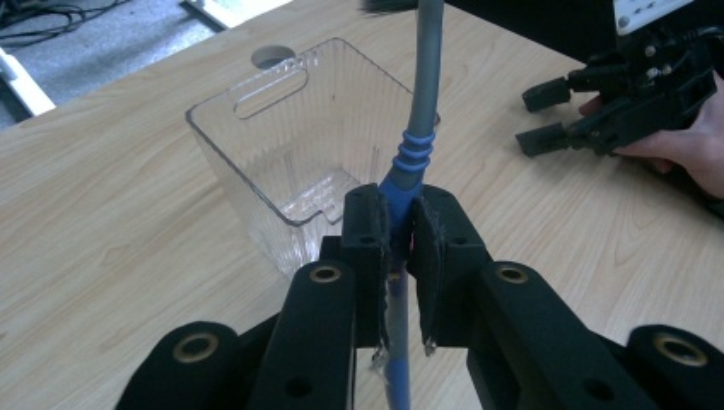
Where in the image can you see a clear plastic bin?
(282, 146)

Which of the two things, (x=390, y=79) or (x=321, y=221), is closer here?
(x=321, y=221)

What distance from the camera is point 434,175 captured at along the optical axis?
319 millimetres

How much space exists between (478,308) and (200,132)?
0.533ft

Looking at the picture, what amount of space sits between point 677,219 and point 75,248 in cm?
47.0

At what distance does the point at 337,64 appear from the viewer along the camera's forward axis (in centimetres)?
24.1

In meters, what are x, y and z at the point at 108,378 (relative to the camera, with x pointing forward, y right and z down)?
(0.216, -0.149, 0.103)

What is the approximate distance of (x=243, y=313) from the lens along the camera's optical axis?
242 mm

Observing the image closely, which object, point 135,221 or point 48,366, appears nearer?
point 48,366

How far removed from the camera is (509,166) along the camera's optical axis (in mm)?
330

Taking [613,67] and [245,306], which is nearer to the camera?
[245,306]

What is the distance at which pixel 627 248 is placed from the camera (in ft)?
0.94

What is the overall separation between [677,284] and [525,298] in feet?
0.96

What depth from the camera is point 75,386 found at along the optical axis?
0.698 feet

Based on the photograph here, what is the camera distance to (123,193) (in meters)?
0.29

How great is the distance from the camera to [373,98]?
24.2cm

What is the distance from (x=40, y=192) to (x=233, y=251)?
0.17 meters

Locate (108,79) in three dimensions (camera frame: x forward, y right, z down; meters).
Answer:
(1.260, -0.865, -0.430)
